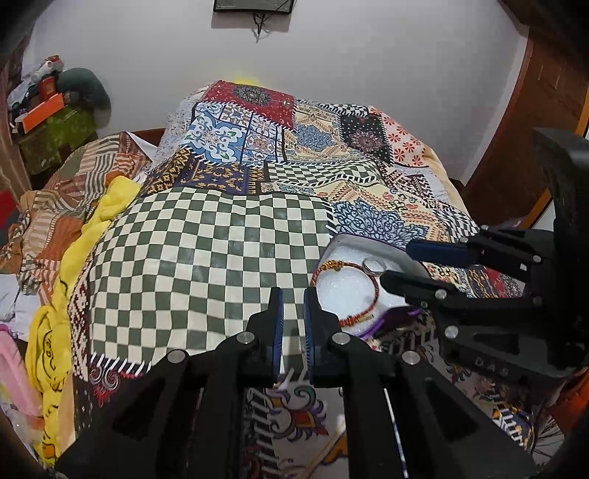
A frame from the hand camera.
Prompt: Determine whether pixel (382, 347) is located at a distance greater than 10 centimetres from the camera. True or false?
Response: true

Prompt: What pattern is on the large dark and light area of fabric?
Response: It has a checkerboard pattern.

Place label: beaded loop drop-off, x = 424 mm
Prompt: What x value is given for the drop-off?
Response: 424 mm

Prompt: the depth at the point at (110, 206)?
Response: From where the picture was taken, the point at (110, 206) is about 30.5 centimetres away.

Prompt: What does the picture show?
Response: Black robotic grippers are over a bed covered in patterned fabric, with a bowl holding a beaded loop on it.

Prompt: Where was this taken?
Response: It looks like a bedroom, with a bed against a plain pale wall.

